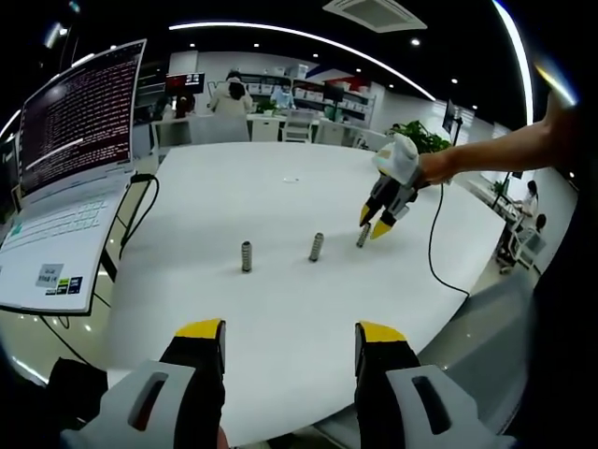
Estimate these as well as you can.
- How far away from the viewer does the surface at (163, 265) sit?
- 0.286 m.
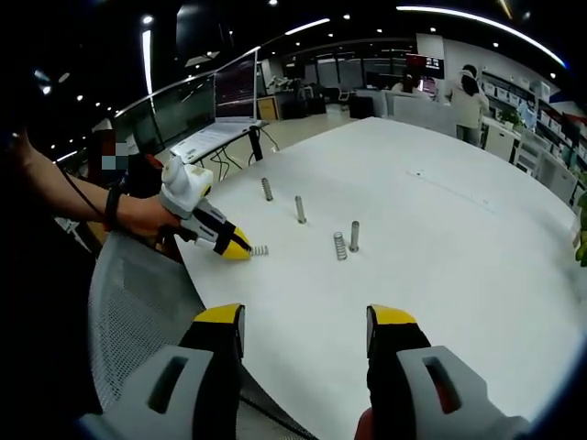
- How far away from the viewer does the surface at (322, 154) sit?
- 0.625 m.
